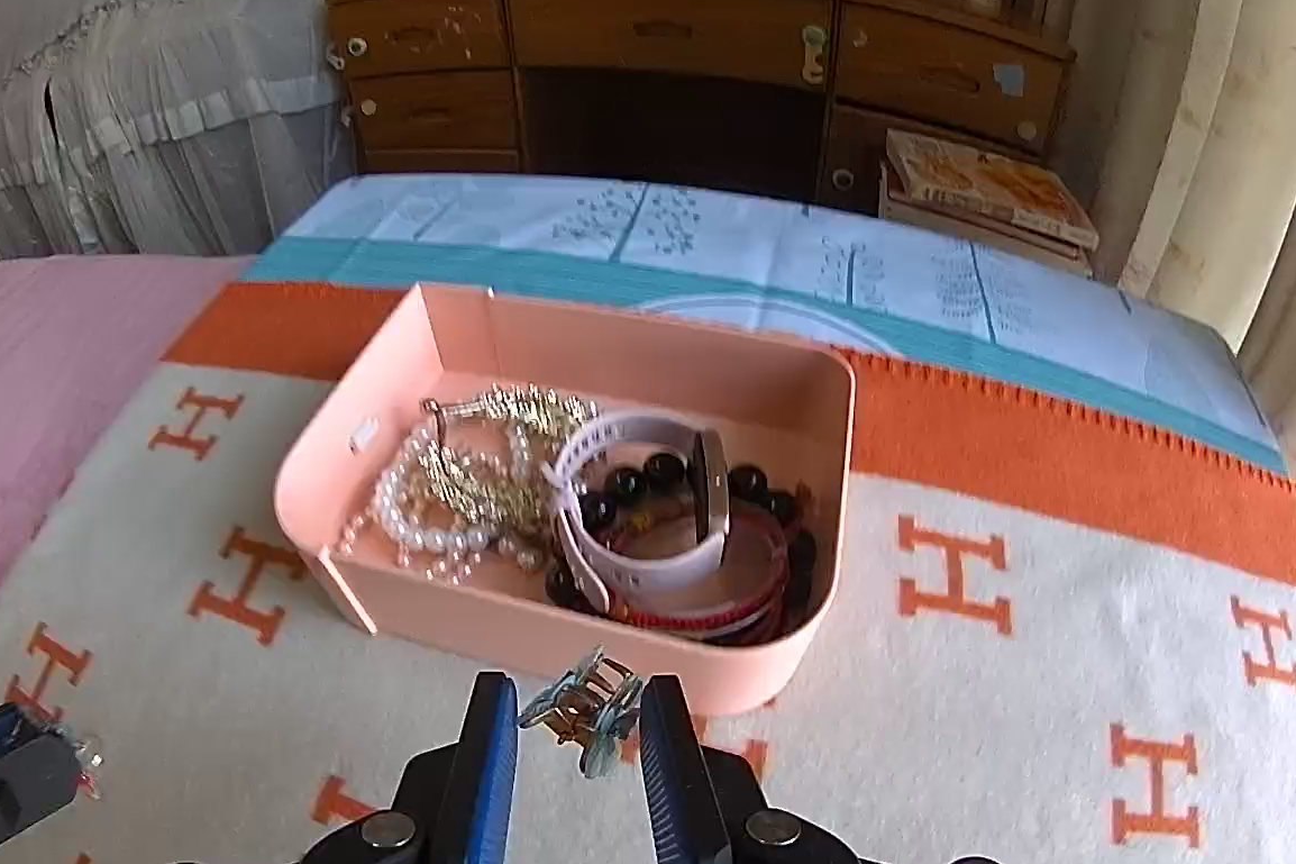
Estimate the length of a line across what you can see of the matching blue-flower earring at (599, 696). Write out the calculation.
Real size ≈ 1.9 cm
Edges: (563, 744), (624, 666)
Size in pixels = √((624 - 563)² + (744 - 666)²) = 99 px
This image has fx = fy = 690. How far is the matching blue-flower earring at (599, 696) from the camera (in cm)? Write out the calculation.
Depth = focal length × real size / size in pixels = 690 × 1.9 / 99 = 13.2 cm
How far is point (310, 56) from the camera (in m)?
1.010
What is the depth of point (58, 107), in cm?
106.1
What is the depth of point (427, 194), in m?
0.432
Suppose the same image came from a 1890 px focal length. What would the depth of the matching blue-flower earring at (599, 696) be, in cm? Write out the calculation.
Depth = focal length × real size / size in pixels = 1890 × 1.9 / 99 = 36.3 cm
